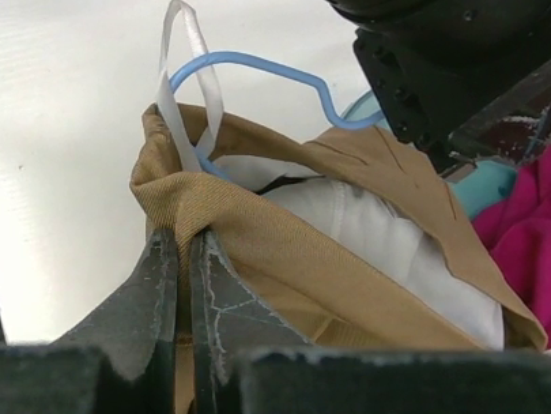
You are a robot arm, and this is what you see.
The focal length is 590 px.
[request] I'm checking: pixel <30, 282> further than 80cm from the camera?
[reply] No.
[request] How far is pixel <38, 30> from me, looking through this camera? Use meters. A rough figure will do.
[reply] 0.38m.
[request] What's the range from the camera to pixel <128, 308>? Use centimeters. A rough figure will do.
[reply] 9cm.
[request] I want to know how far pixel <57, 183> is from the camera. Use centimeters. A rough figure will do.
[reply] 36cm.
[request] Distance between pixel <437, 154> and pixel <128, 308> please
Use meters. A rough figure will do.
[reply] 0.13m.
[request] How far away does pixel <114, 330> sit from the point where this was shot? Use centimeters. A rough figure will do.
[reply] 8cm.
